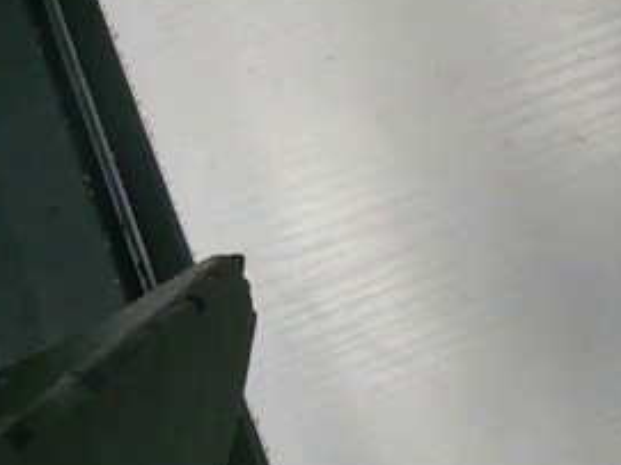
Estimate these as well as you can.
Q: From this vantage point, how far off is the spot at pixel (434,207)? Use a full sentence.
A: The estimated depth of the spot at pixel (434,207) from the camera is 32.9 cm.
Q: In this image, is the spot at pixel (578,392) over 22 cm away from the camera? Answer yes or no.
A: Yes.
Q: Hey, which is nearer the camera, the spot at pixel (163,429) or the spot at pixel (344,37)? Use a full sentence.
A: In the comparison between the spot at pixel (163,429) and the spot at pixel (344,37), the closer to the camera is the spot at pixel (163,429).
Q: From where this photo was taken, how far away is the spot at pixel (85,264)? Use a full sentence.
A: The spot at pixel (85,264) appears at a camera distance of 37.7 cm.
Q: The spot at pixel (519,287) is how far from the camera? Use a full sentence.
A: Along the camera's viewing axis, the spot at pixel (519,287) is 32.2 cm out.
